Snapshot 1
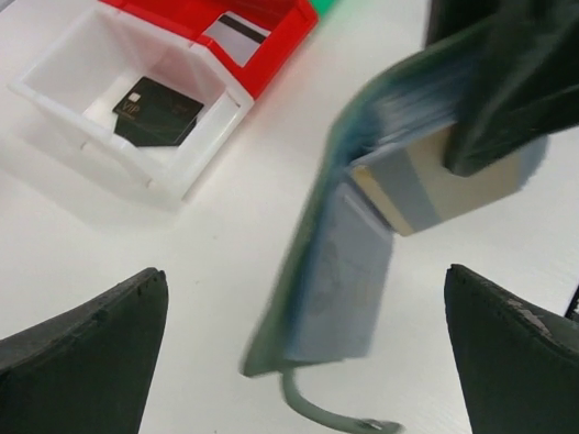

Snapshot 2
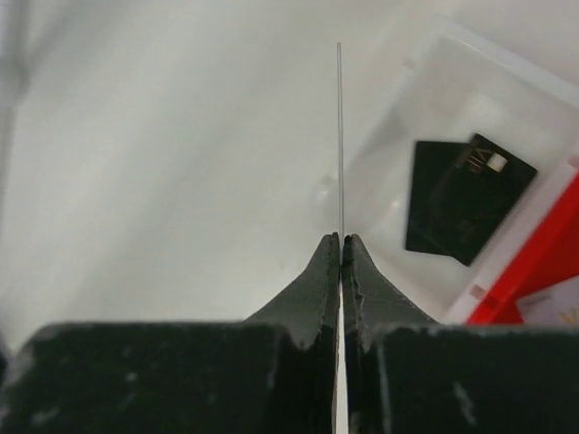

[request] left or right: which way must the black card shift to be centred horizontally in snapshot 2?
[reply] Left.
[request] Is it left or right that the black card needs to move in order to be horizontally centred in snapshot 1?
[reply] Right.
